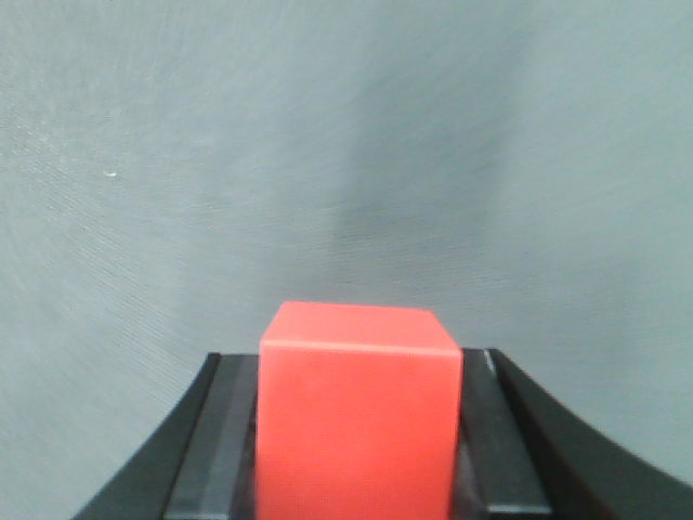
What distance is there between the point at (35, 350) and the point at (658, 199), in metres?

about 0.255 m

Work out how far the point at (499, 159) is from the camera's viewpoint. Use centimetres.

about 21.9 cm

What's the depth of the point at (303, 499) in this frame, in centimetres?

about 9.0 cm

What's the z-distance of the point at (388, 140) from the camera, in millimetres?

about 219 mm

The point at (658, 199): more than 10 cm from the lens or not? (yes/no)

yes

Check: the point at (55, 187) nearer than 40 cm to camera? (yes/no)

yes

